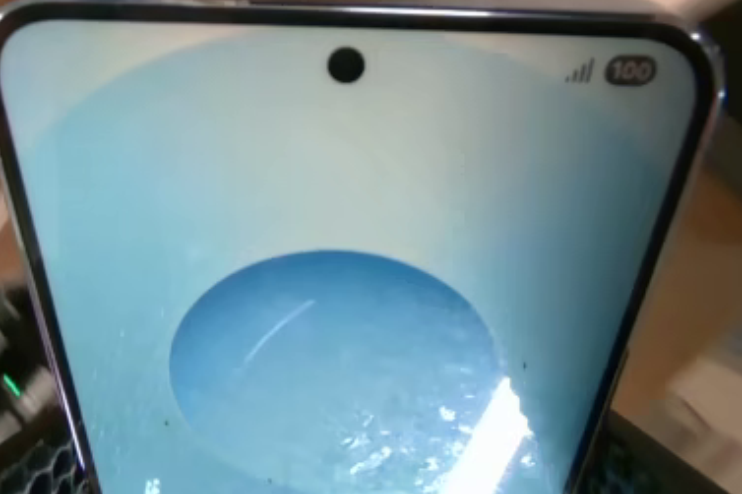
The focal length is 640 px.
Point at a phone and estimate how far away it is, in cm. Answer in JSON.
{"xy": [343, 182], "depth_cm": 6.7}
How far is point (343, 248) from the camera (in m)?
0.07
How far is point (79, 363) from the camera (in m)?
0.08
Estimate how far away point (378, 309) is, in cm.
7.5
